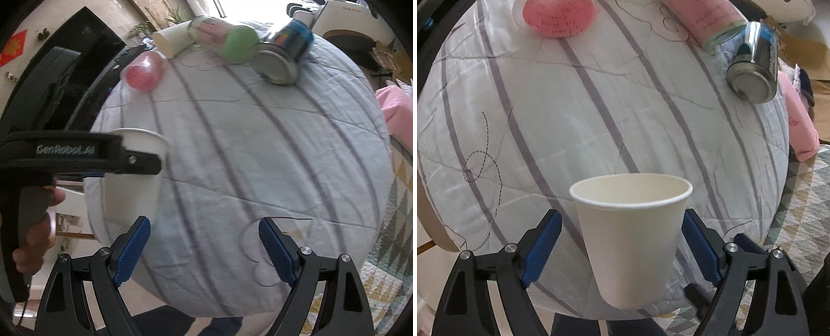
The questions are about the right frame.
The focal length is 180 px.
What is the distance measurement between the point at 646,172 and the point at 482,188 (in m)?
0.140

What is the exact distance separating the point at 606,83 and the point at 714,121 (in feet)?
0.372

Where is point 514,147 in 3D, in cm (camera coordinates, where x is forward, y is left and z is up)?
(11.9, 8.5, 1.5)

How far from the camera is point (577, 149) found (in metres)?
0.131

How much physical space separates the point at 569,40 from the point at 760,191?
28.0 centimetres

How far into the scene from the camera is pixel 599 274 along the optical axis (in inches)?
3.84

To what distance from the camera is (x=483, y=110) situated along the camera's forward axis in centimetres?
10.9

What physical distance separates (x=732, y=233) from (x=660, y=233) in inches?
5.77

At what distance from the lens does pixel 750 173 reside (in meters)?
0.176

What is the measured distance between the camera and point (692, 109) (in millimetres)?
155

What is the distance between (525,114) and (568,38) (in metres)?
0.080

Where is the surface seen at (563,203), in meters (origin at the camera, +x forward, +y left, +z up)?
(0.130, 0.046, -0.028)

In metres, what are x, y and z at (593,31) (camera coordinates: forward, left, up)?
(0.128, 0.027, 0.128)

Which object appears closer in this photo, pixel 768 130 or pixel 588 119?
pixel 588 119

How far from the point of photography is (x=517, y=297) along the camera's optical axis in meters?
0.042

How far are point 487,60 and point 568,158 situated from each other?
4.98 inches

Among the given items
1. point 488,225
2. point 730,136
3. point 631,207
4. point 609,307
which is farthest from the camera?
point 730,136

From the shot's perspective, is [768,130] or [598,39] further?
[768,130]

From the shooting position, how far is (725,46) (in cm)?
16.9

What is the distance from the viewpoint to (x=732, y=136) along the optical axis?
16.8 centimetres

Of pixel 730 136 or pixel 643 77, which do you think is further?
pixel 730 136

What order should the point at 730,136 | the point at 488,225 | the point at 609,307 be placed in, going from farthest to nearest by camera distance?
the point at 730,136, the point at 609,307, the point at 488,225

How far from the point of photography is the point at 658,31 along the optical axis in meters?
0.144
